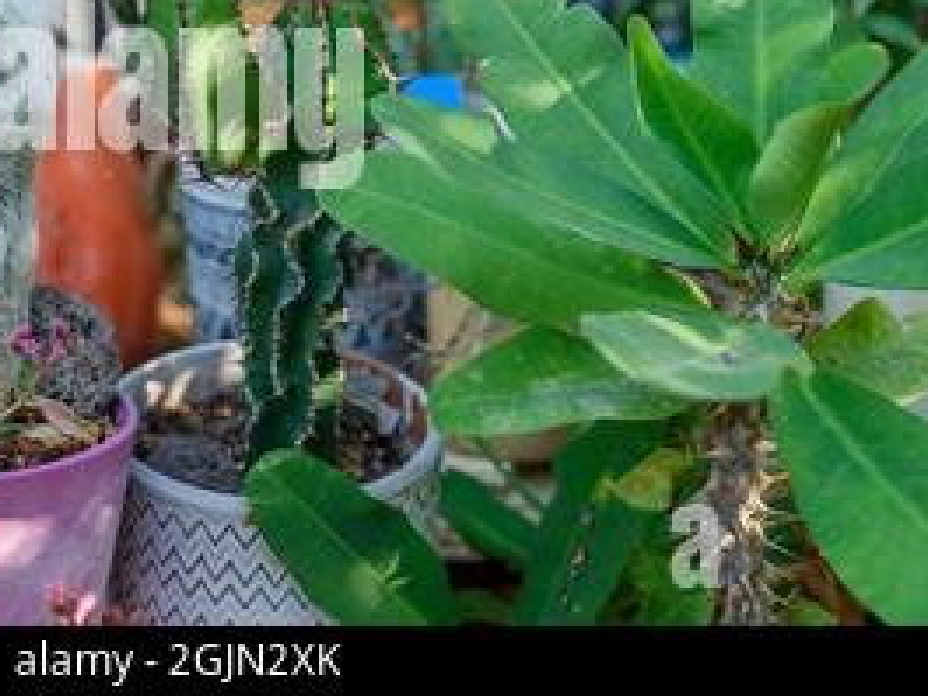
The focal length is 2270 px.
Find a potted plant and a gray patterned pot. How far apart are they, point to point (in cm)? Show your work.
Potted plant: at (267, 285), depth ≈ 89.2 cm
Gray patterned pot: at (215, 529), depth ≈ 90.2 cm
Difference across the image ≈ 10.0 cm
Depth difference = 90.2 - 89.2 = 1.0 cm
Total distance = √(difference across the image² + depth difference²) = √(10.0² + 1.0²) = 10.0 cm
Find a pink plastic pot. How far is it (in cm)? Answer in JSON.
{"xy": [19, 529], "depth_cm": 83.7}
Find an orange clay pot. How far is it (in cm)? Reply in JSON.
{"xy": [99, 225], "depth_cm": 132.9}
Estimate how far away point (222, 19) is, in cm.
89.1
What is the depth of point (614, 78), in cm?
84.3
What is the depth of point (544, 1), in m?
0.849
